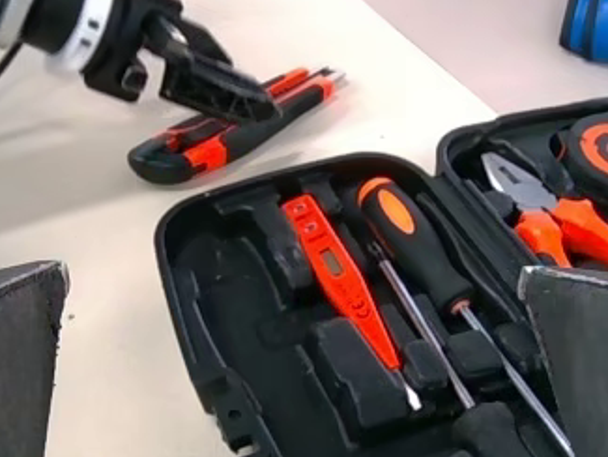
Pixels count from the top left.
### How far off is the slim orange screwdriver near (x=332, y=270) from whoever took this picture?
Depth: 12.6in.

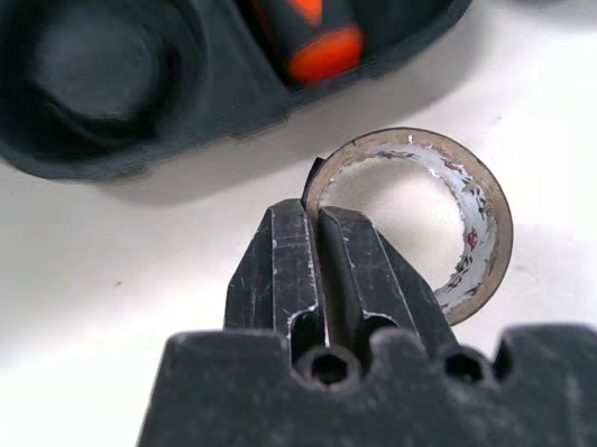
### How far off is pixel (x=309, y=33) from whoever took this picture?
Depth: 4.2in.

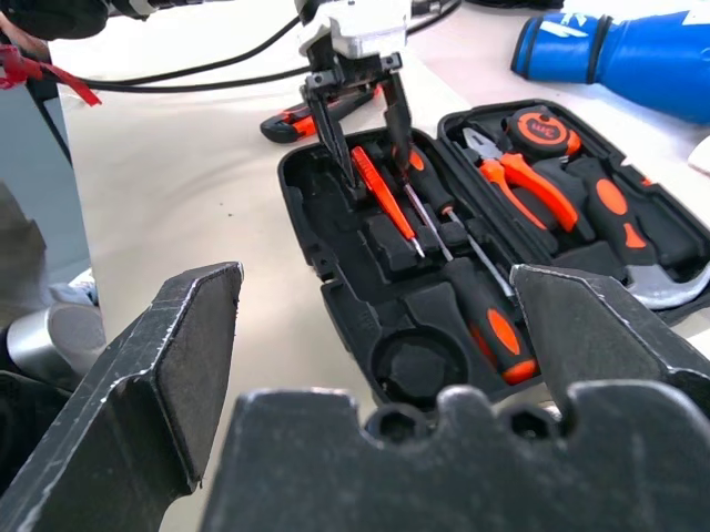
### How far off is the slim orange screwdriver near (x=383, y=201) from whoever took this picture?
Depth: 12.8in.

